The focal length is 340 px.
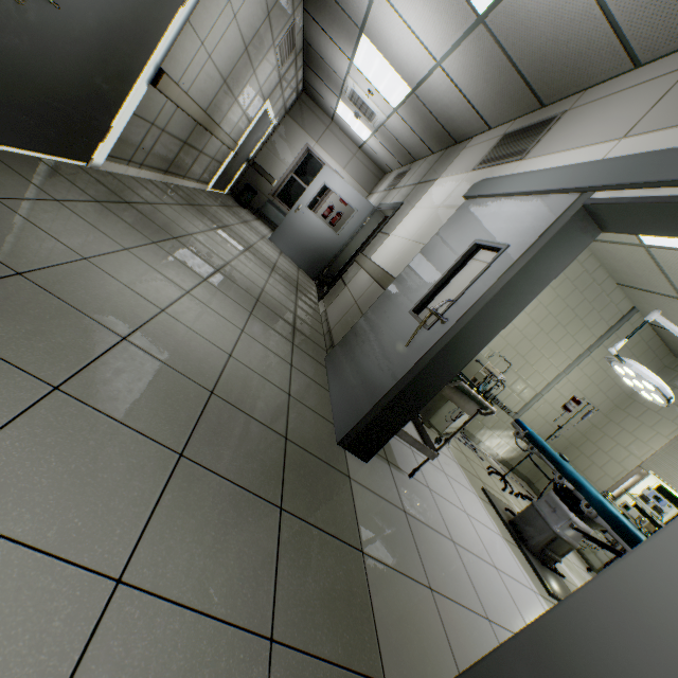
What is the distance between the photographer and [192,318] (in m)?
2.33

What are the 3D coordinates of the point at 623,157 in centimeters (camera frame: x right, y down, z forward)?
(150, -96, 179)

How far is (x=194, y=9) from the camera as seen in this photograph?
9.95 feet

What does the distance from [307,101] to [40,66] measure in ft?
27.2

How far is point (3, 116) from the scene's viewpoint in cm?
216

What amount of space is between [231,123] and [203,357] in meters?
5.55

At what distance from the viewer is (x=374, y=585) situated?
155cm

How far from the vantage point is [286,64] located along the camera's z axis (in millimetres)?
6312

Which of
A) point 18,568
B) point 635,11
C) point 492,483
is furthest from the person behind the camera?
point 492,483

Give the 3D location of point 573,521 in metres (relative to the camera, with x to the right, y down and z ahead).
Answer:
(2.22, 1.73, 3.21)

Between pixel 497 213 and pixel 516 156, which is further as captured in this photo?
pixel 516 156

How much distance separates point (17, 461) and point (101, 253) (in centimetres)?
162

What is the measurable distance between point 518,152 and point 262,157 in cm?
796

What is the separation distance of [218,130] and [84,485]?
5928mm

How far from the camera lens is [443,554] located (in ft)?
7.21

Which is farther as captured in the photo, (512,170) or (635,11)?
(512,170)

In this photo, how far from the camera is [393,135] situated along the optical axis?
6754 mm

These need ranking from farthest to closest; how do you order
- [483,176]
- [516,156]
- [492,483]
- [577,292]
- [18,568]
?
[577,292] → [492,483] → [483,176] → [516,156] → [18,568]

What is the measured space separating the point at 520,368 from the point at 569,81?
388 centimetres

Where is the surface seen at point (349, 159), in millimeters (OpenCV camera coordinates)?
(284, -5069, 9570)

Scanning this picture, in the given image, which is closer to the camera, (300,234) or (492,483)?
(492,483)

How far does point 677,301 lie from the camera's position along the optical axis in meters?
4.33

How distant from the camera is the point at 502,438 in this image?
6.00 m
